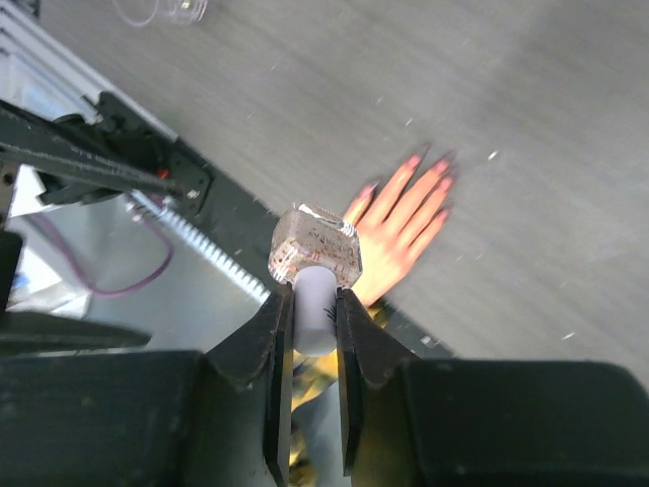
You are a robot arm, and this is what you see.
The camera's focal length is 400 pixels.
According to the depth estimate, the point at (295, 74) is 399 millimetres from the camera.
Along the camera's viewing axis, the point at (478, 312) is 404 millimetres out.
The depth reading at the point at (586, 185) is 322 millimetres.
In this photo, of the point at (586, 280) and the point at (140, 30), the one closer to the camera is the point at (586, 280).
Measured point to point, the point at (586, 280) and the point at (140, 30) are 543 millimetres apart.
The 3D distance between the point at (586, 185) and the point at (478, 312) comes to 156 millimetres.
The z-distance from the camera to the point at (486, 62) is 322 millimetres.
